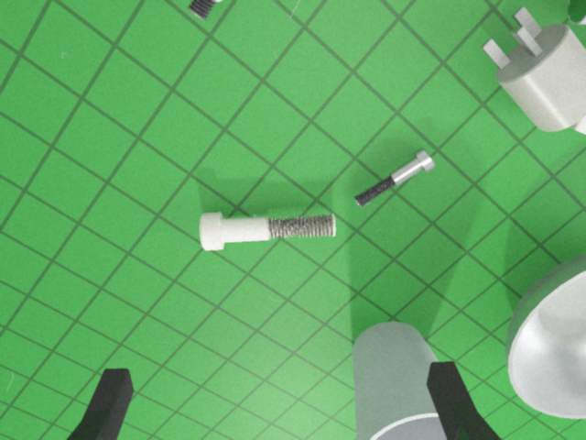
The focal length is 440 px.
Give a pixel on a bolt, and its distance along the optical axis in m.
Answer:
(260, 228), 0.286 m

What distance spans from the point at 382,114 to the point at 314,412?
10.60 inches

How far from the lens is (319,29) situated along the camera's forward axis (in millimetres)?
252

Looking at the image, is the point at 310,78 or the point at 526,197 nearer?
the point at 310,78

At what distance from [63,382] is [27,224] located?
148 mm

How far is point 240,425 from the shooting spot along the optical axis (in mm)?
398

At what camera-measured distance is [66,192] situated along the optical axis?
0.289 metres

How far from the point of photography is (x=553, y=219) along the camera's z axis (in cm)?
31.6

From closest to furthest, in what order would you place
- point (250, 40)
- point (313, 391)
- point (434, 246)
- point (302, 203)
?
point (250, 40), point (302, 203), point (434, 246), point (313, 391)

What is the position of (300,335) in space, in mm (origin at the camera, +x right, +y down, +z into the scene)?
(6, 93, 353)

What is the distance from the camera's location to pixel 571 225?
0.318 metres

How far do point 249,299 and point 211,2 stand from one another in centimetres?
20.4

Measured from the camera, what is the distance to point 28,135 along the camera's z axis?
0.271 metres

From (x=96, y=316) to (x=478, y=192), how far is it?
0.969 ft

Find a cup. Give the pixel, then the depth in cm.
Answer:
(394, 385), 28.6 cm

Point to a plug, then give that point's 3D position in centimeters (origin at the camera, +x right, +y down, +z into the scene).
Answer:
(543,72), at (13.3, -7.8, 23.2)

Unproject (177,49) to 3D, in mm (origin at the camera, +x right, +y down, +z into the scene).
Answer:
(-67, -98, 253)

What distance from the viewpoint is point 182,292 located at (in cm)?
32.9

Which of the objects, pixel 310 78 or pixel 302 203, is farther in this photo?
pixel 302 203

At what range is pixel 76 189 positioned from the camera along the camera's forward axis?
28.9cm
